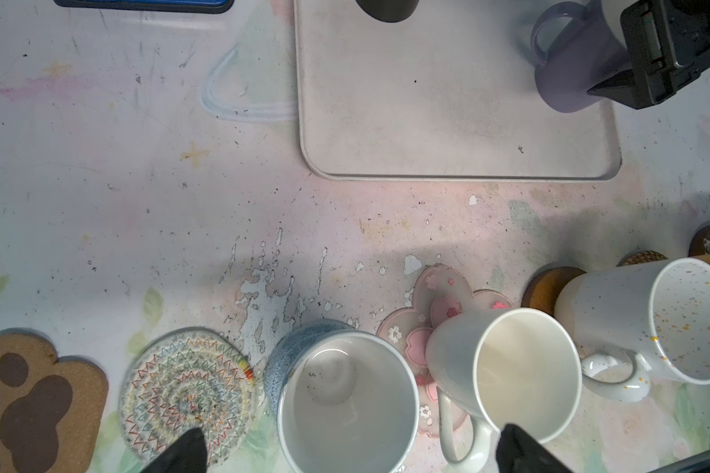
How far from the camera would you say the woven round coaster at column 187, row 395 is? Round it. Answer: Approximately 25 cm.
For the fingers to point straight at the lavender cup, how much horizontal and vertical travel is needed? Round it. Answer: 24 cm to the right, 12 cm up.
Estimate how much forward motion is left before the fingertips come level with the lavender cup. Round it. Answer: Approximately 30 cm.
